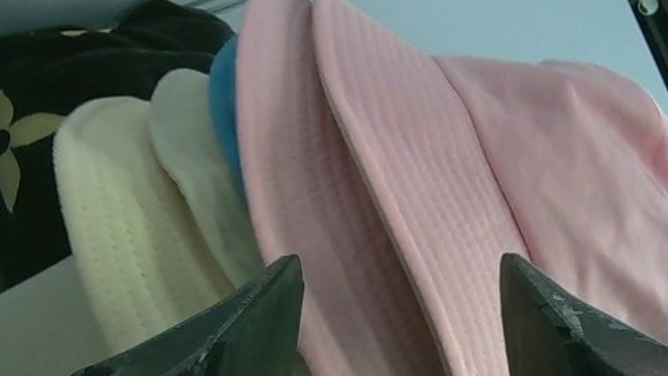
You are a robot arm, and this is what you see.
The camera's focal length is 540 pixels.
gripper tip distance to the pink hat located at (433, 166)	5.7 cm
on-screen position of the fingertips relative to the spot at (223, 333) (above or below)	above
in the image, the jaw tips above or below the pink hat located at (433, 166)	below
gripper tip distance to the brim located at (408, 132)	6.5 cm
